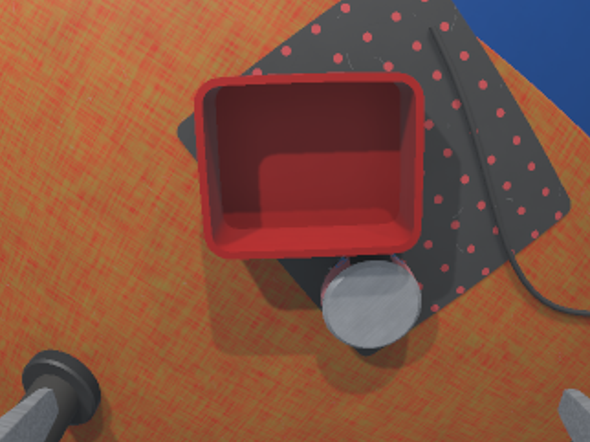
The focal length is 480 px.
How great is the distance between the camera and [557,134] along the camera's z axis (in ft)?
1.24

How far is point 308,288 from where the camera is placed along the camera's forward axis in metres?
0.42

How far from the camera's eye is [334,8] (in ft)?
1.15

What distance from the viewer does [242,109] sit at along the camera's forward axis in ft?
1.22

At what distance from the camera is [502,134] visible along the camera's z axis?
37.9cm

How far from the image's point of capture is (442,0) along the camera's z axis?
346 millimetres

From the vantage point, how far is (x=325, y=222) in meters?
0.40

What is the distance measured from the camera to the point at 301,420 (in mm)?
473
